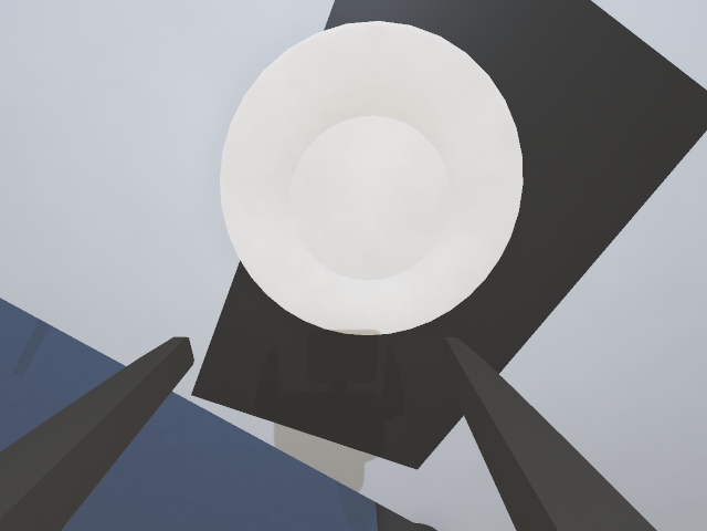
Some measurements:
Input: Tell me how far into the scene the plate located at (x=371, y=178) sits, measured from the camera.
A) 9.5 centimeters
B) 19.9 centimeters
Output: B
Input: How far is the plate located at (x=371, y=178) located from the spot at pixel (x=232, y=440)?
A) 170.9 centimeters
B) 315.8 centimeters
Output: A
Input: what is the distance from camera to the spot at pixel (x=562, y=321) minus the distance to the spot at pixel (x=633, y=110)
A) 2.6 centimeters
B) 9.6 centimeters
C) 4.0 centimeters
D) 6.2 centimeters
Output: D
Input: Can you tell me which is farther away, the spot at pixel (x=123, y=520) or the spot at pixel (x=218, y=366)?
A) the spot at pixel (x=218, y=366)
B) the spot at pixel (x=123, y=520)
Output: B
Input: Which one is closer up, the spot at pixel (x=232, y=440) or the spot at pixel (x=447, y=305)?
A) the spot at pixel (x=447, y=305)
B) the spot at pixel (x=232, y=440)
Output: A
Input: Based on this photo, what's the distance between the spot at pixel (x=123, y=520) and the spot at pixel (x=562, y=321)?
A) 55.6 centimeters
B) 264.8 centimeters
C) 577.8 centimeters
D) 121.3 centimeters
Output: B
